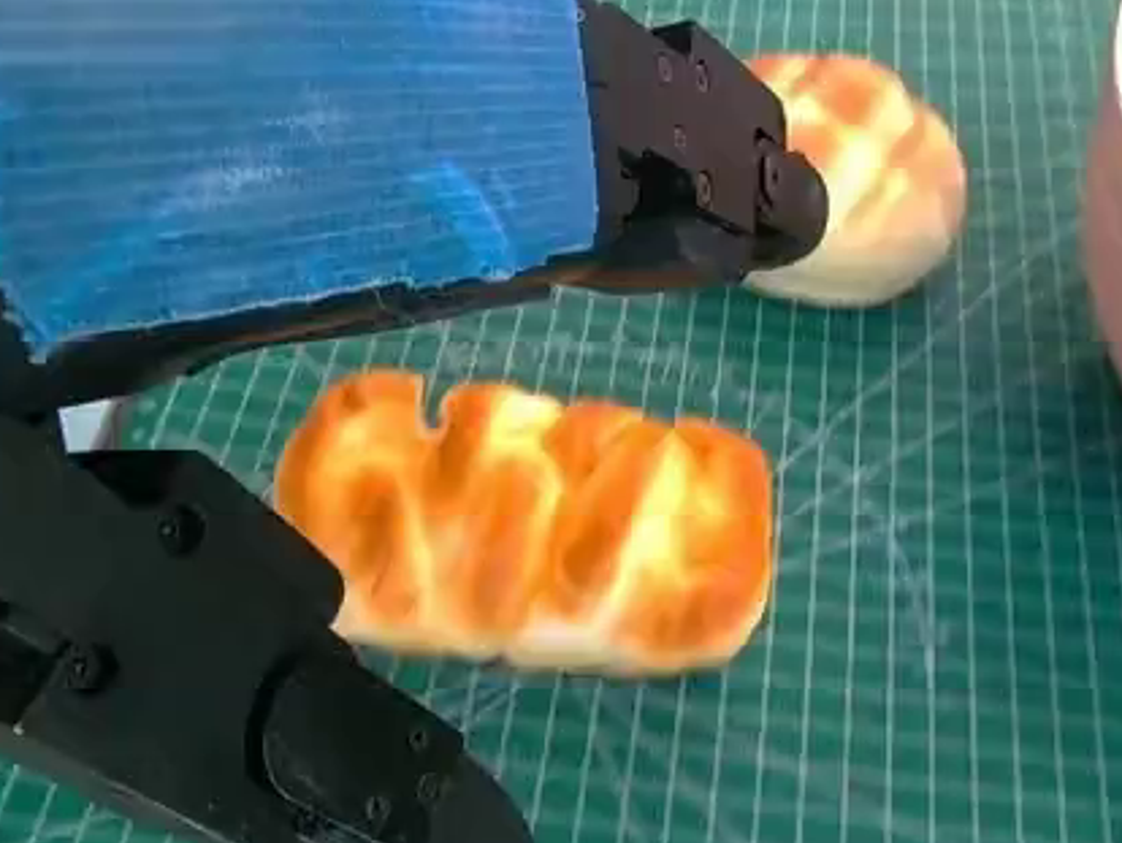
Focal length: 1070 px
What's the real length of the bread at (535, 535), longest dimension? Answer in a sentence. Based on the photo, the length of the bread at (535, 535) is estimated at 0.105 meters.
How wide is the bread at (535, 535), for grasping purposes? Answer in a sentence. The true width of the bread at (535, 535) is 0.058 meters.
